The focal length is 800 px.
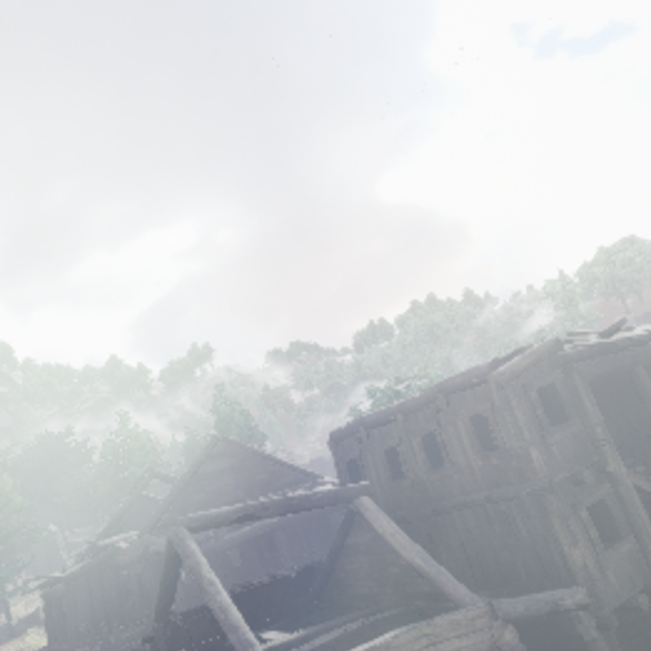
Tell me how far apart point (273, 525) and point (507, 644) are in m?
16.9

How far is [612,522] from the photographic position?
20211 mm

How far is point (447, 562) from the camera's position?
75.7 ft

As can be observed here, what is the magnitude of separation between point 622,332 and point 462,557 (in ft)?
23.9

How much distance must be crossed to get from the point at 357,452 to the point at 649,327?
947 cm

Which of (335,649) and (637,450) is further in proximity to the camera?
(637,450)

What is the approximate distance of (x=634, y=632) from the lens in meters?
21.9

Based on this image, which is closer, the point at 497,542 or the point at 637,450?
the point at 497,542

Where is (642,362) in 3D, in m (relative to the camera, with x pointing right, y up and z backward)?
(8.34, -0.82, -22.05)

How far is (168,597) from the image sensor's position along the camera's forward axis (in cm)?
2120

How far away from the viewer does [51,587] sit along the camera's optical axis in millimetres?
37041

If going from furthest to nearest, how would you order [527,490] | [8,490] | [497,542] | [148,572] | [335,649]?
[8,490]
[148,572]
[497,542]
[527,490]
[335,649]

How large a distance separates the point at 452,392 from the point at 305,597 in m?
7.85

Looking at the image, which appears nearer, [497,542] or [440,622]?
[440,622]

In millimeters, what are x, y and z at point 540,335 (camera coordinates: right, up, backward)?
(15875, -316, -61415)

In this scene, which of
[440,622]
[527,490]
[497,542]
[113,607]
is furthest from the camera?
[113,607]

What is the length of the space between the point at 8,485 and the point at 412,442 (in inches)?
1279

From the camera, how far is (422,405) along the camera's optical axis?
74.9ft

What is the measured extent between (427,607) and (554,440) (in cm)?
486

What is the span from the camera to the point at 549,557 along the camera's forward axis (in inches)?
780

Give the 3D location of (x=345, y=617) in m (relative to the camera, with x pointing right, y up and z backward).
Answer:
(0.41, -6.85, -20.77)

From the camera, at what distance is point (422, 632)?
16.7 metres

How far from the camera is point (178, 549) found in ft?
63.7
